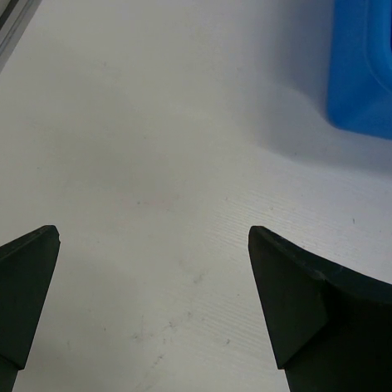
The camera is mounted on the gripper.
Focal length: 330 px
the bin at x=368, y=76 approach depth from the fingertips: 16.3 cm
the bin at x=368, y=76 side relative to gripper (left/right): right
